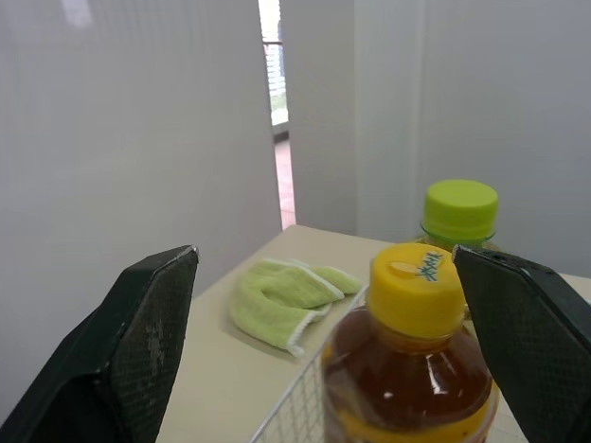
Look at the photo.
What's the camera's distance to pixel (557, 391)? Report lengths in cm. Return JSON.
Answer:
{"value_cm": 6.4}
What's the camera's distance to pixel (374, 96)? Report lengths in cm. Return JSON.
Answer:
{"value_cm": 84.0}
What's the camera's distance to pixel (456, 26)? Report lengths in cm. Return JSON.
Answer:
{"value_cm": 80.3}
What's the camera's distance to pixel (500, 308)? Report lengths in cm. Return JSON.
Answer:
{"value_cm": 8.0}
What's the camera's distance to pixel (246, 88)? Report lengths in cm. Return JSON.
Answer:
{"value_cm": 80.5}
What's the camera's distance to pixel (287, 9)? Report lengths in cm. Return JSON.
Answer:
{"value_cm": 84.2}
